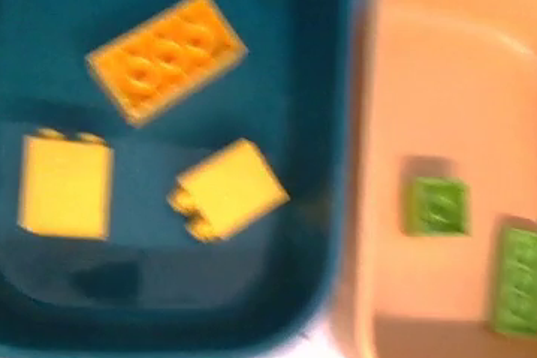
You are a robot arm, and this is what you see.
Question: When grasped by the same hand, would the orange bin at (498, 72) stick out further from the fingers than the small orange-yellow plastic lego brick at (156, 65)?
(A) no
(B) yes
Answer: (B) yes

Question: Which way in the image would the yellow lego at (66, 174) need to slide to cover the small orange-yellow plastic lego brick at (156, 65), right or left?
(A) right
(B) left
Answer: (A) right

Question: If you rescaled a life-size picture of the orange bin at (498, 72) to the real size of the yellow lego at (66, 174), would it get bigger?
(A) yes
(B) no
Answer: (B) no

Question: If you scanned the image starting at its right edge, which would you reach last, the yellow lego at (66, 174) or the small orange-yellow plastic lego brick at (156, 65)?
(A) the yellow lego
(B) the small orange-yellow plastic lego brick
Answer: (A) the yellow lego

Question: If you crop this photo from the top edge downward, is the yellow lego at (66, 174) the last of the two to be cut away, compared with the small orange-yellow plastic lego brick at (156, 65)?
(A) no
(B) yes
Answer: (B) yes

Question: Would the orange bin at (498, 72) mostly fit inside a crop of the image's right half?
(A) yes
(B) no
Answer: (A) yes

